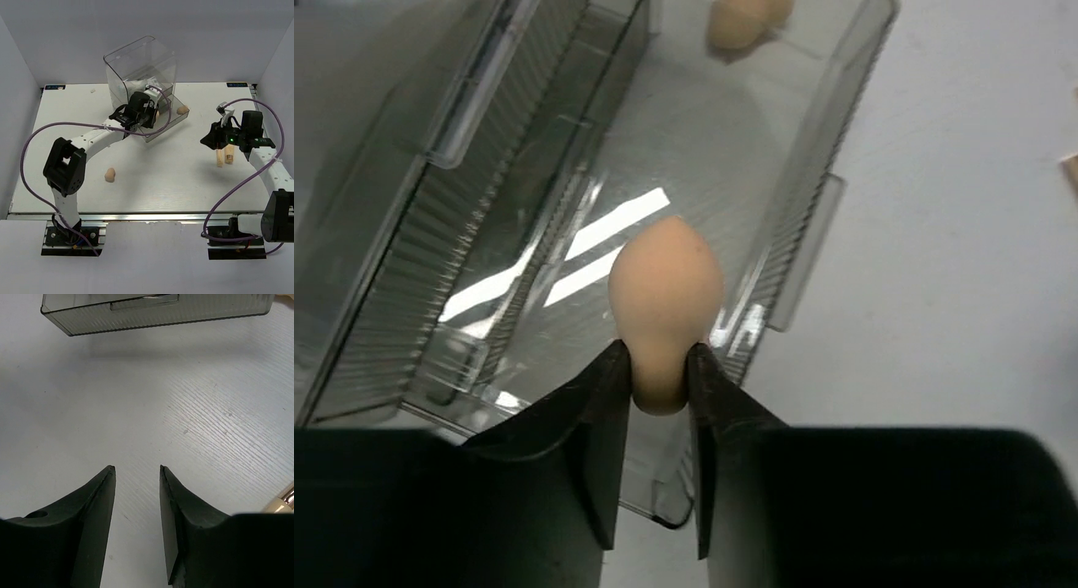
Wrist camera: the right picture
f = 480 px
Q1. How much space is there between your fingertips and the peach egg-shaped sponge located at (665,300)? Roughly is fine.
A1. approx. 3 centimetres

